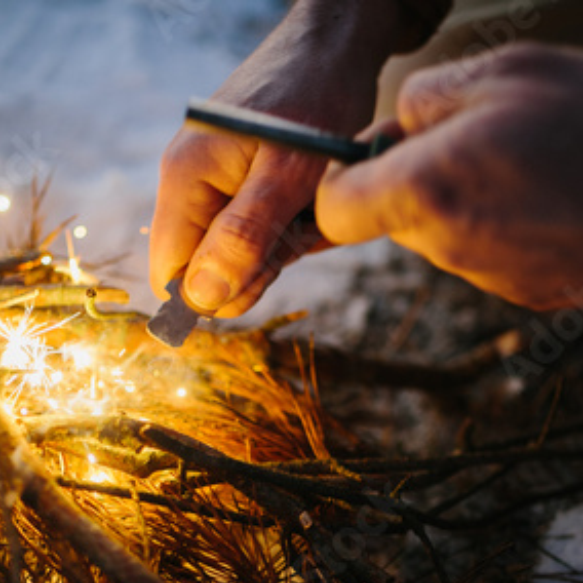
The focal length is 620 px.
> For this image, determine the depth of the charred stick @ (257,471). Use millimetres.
approx. 246 mm
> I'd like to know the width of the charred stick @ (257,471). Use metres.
approx. 0.007 m
